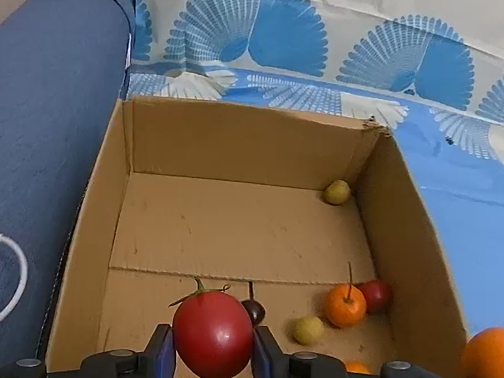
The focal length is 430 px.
I'm curious, is the small red fruit @ x=212, y=329 narrower than 2 cm? Write 1 for yes and 0 for no.
=> 0
Which side of the image should the yellow-green fruit @ x=336, y=194 move toward to become horizontally centred?
=> Left
The small red fruit @ x=212, y=329 is the target. Which way does the yellow-green fruit @ x=336, y=194 have to move in the image to reach it, right or left?
=> Left
